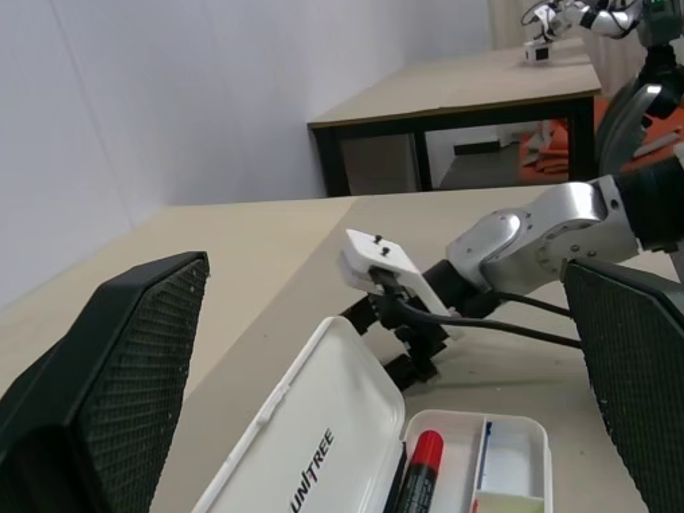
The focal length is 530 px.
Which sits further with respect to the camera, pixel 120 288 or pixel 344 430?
pixel 344 430

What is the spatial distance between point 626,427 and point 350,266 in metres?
0.282

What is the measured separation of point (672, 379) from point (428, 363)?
1.051 ft

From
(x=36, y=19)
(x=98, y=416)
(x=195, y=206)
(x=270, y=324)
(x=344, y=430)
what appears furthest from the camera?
(x=195, y=206)

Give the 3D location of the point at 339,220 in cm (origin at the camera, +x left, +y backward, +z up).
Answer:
(0.5, -77.3, 5.2)

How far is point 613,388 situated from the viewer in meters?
0.086

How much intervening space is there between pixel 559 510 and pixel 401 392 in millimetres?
133

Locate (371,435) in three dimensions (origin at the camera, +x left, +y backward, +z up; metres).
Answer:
(-0.017, -0.314, -0.105)

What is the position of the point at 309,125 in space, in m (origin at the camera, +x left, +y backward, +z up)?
(0.083, -1.341, 0.335)

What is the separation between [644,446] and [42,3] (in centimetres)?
82.0

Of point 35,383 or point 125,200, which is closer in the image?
point 35,383

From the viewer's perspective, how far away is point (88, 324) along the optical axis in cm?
7.0

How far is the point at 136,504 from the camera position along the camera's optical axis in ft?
0.239

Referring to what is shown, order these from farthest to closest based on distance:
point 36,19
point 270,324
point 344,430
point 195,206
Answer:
point 195,206, point 36,19, point 270,324, point 344,430

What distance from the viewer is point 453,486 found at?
1.009ft

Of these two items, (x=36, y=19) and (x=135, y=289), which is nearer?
(x=135, y=289)

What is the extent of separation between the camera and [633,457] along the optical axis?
3.15 inches

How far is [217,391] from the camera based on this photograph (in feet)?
1.429

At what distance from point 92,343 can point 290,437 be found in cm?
21.1

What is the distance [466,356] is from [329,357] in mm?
141

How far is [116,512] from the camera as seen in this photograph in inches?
2.65

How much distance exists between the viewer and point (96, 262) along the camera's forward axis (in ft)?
2.513

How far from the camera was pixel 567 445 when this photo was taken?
12.71 inches
